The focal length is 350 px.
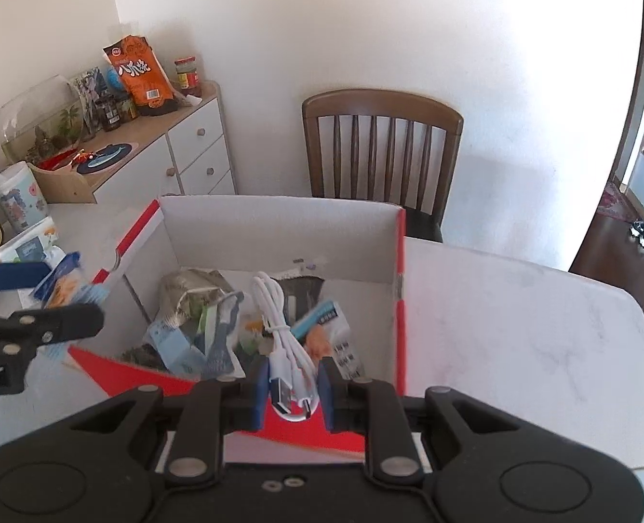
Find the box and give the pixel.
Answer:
[395, 287]

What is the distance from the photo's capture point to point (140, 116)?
91.4cm

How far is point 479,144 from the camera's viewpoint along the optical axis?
96.2cm

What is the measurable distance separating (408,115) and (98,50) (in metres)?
0.980

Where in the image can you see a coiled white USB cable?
[279, 327]

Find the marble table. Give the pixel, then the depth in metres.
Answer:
[520, 317], 0.374 metres

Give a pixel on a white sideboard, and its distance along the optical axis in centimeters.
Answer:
[187, 154], 92.3 centimeters

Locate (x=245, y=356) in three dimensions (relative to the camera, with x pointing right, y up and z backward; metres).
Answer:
(-0.066, -0.083, -0.300)

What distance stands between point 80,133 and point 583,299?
1132 millimetres

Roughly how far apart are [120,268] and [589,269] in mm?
2065

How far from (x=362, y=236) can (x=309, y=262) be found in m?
0.073

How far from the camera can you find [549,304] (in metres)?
0.387

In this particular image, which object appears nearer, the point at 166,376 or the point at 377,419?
the point at 377,419

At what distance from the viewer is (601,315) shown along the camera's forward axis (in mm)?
367

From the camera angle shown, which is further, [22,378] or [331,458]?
[331,458]

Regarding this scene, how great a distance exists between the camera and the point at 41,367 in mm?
327

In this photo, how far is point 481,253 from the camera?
458 mm

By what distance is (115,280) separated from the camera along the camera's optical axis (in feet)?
1.029

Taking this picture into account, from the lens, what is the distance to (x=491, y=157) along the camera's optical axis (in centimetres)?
97.6

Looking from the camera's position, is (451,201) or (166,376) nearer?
(166,376)

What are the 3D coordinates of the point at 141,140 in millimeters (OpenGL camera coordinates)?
(-430, 302, -759)
